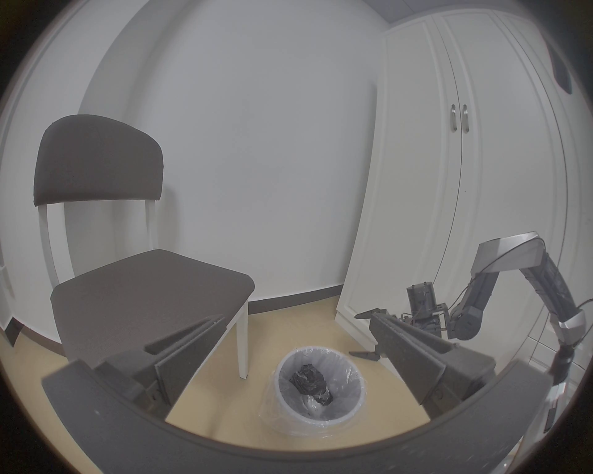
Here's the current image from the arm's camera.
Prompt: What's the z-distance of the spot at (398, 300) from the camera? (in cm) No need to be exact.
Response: 54 centimetres

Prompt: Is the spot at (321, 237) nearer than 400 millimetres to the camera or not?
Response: no

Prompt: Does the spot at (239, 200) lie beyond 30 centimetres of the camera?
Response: yes

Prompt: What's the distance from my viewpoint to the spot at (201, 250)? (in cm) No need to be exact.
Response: 60 centimetres

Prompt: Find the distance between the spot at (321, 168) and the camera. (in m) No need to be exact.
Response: 0.78 metres

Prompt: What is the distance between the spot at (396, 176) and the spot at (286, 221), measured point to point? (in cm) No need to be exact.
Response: 53 centimetres

